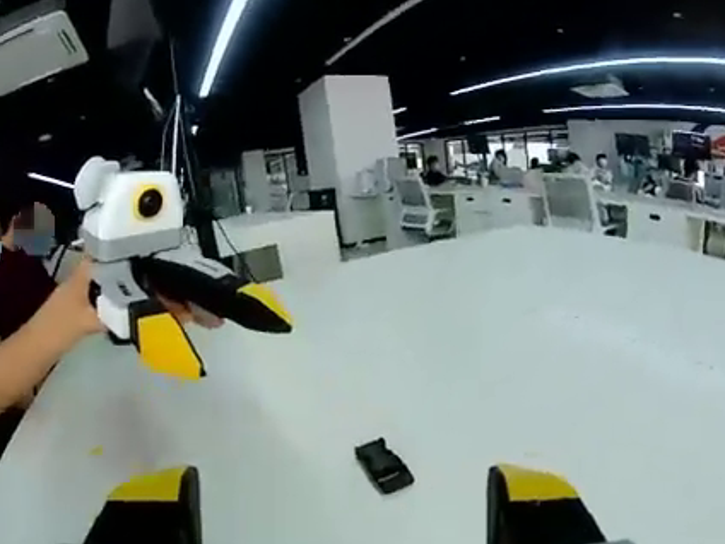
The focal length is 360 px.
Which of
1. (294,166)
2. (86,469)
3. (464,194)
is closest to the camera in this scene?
(86,469)

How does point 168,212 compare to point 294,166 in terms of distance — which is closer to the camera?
point 168,212

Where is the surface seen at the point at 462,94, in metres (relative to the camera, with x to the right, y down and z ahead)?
(1.533, -2.748, 4.928)

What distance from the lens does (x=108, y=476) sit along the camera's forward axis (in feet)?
0.59

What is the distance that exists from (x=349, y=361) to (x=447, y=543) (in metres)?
0.21

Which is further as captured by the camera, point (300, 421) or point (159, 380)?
point (159, 380)

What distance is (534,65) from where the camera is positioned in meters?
3.99

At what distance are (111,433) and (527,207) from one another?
271.0 centimetres

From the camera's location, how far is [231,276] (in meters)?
0.25

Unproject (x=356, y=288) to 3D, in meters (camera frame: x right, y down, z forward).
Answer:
(-0.009, 0.025, 0.554)

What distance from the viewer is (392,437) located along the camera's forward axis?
0.21m

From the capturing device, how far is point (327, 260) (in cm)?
224.9

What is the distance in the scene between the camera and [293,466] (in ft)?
0.64

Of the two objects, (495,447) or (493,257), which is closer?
(495,447)

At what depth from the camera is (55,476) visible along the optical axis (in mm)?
171

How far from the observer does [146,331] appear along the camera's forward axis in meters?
0.19

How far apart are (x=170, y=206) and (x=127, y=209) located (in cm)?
3.8

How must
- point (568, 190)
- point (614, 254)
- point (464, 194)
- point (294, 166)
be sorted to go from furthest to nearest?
point (294, 166) > point (464, 194) > point (568, 190) > point (614, 254)

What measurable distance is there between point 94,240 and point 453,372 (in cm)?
30.4

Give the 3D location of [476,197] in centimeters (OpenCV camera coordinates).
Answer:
(93.3, -62.8, 283.9)

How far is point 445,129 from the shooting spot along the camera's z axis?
17.196 feet

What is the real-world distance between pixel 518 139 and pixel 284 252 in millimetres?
4403

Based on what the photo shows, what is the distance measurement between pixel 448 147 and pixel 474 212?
256.1 centimetres
